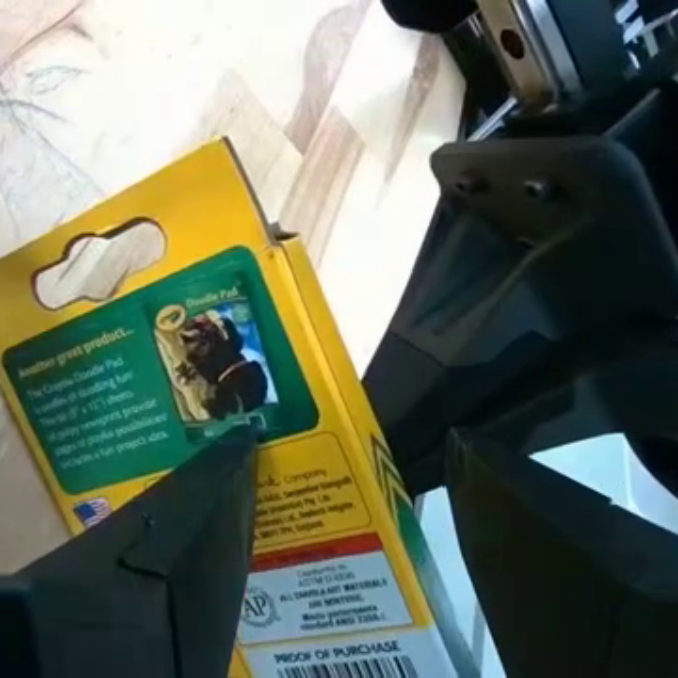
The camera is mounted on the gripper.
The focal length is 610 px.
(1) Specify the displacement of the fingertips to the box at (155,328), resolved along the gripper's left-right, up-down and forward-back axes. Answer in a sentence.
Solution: The displacement from the fingertips to the box in the end-effector frame is 36 mm left, 20 mm up and 10 mm forward.
